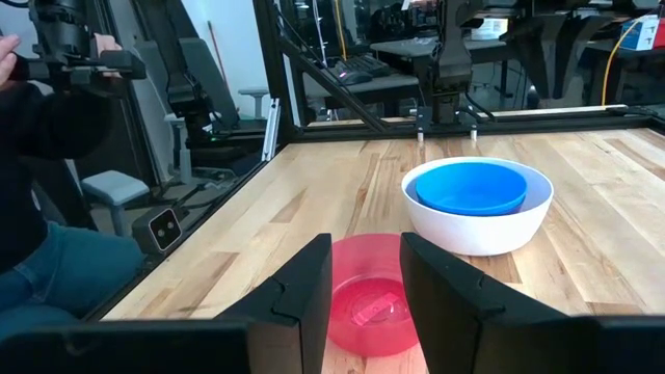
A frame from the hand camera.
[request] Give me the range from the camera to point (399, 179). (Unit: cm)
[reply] 56.2 cm
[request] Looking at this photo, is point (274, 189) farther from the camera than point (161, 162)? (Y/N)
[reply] N
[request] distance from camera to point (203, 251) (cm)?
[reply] 42.6 cm
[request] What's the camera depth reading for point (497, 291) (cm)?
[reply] 6.7 cm
